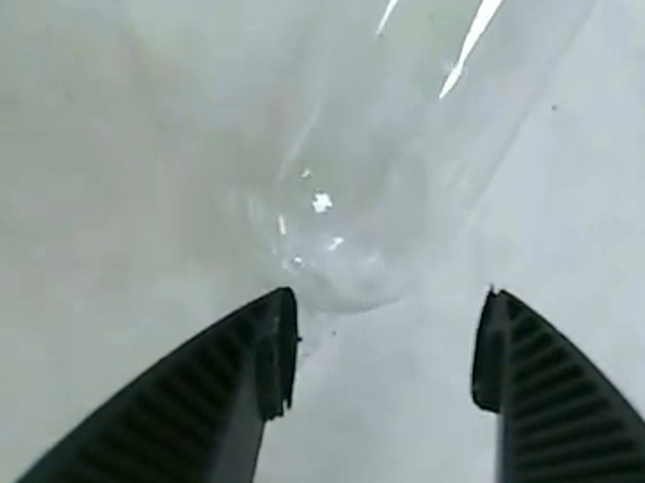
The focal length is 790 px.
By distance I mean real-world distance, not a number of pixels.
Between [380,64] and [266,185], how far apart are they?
3.4 centimetres

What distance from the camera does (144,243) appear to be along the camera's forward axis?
0.169 metres

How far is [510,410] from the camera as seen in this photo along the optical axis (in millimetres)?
105

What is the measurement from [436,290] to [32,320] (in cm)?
8.9

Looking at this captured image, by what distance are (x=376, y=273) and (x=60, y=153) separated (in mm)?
70

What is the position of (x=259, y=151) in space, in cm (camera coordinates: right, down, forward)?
(-1.3, -1.8, 16.0)

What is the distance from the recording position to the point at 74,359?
0.180m

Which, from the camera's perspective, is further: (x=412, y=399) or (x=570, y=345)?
(x=412, y=399)

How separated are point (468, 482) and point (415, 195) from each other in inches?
2.78

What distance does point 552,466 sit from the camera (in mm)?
94

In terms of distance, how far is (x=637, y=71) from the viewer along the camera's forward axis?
14.9cm

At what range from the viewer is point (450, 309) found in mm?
170

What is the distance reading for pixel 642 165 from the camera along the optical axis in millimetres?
156

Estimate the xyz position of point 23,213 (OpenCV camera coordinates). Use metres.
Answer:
(-0.063, -0.006, 0.169)

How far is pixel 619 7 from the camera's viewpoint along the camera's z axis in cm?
14.5

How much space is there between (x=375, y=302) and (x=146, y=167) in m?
0.056

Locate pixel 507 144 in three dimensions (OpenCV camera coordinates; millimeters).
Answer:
(37, -19, 156)

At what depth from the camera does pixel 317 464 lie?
18.6 cm
